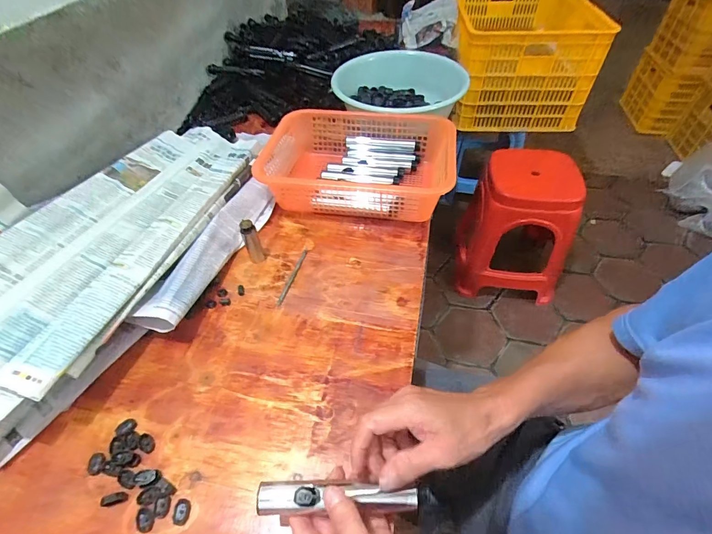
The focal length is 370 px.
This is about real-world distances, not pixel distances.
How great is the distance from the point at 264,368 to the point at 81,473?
0.217m

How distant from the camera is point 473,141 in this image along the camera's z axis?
63.52 inches

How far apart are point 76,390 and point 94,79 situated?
1.740ft

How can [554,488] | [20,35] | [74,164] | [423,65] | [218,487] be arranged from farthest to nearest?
[423,65], [74,164], [20,35], [218,487], [554,488]

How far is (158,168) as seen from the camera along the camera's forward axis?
651 mm

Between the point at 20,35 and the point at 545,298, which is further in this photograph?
the point at 545,298

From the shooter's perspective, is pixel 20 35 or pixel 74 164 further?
pixel 74 164

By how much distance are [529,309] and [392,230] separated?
33.46 inches

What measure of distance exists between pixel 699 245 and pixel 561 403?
1.462m

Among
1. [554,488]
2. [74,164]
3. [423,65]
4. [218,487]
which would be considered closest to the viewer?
[554,488]

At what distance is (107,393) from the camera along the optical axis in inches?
17.93

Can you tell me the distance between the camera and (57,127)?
58.2 centimetres

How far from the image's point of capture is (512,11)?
1325 millimetres

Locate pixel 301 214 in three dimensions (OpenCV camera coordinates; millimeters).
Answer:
(-99, -95, 662)

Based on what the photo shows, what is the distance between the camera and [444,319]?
4.085ft

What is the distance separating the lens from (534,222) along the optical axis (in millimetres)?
1062

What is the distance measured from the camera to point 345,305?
0.530 meters

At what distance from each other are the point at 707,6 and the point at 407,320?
208.4cm

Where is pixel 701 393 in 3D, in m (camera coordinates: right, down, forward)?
(0.201, 0.074, 0.213)

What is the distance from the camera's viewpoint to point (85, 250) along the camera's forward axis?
0.511 metres

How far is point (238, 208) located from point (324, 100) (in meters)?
0.398

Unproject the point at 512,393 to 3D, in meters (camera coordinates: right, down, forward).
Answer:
(0.153, 0.124, 0.357)

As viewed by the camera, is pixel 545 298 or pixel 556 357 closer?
pixel 556 357
